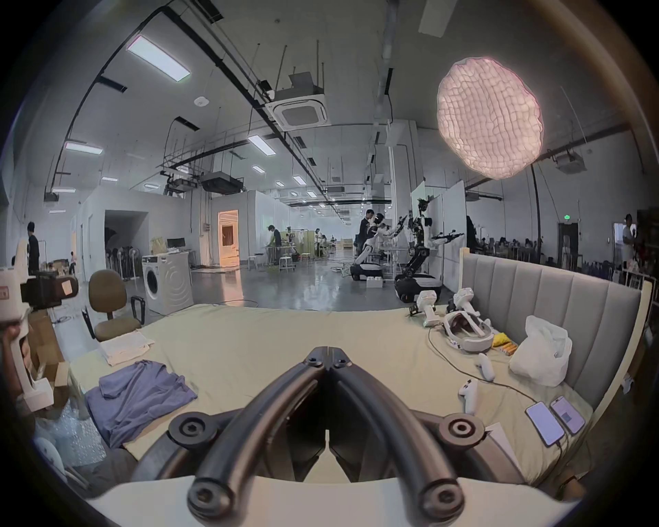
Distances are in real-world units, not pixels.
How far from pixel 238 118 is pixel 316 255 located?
5655 mm

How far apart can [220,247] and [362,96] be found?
24.257 feet

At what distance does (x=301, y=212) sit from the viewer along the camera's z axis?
7.669 meters

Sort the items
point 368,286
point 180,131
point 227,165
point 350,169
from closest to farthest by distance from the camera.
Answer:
point 368,286
point 180,131
point 227,165
point 350,169

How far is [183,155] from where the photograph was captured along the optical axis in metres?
5.768

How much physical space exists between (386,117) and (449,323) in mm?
6811

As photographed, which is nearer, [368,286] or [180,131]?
[368,286]

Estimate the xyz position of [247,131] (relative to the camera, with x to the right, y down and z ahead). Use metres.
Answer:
(-2.837, -4.607, 5.368)

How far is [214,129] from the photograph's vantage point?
4965 millimetres

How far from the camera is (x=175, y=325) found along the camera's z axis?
0.877 meters

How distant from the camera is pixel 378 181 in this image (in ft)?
23.653

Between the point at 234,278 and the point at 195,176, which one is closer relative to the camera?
the point at 234,278

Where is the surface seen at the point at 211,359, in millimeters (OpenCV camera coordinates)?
(-470, 379, 624)

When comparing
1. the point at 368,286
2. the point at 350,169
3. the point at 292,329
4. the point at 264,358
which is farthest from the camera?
the point at 350,169

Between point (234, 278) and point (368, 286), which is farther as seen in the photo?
point (234, 278)

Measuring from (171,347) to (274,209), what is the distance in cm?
750.1

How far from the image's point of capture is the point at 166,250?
2141mm

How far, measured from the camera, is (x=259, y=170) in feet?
23.824

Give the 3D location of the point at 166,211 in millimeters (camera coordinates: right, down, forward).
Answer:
(-6238, -1999, 5551)

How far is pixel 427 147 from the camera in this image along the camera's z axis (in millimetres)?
6018

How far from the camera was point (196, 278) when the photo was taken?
16.133 ft

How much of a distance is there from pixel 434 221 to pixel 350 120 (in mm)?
4681

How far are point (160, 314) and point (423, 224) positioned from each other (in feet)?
12.924
